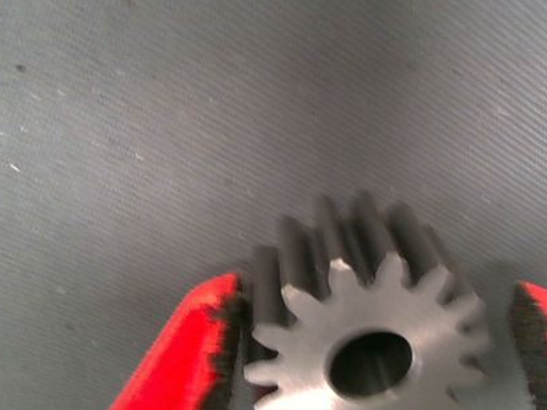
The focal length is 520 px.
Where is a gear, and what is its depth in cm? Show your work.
Location: (373, 353)
Opposite edges: (269, 389), (442, 257)
Apparent size = sqrt((442 - 269)^2 + (389 - 257)^2) = 218 px
Actual size: about 3.5 cm
Depth = focal length * actual size / apparent size = 520 * 3.5 / 218 = 8.3 cm
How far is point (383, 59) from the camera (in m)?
0.095
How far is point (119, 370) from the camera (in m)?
0.113
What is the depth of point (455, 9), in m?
0.094
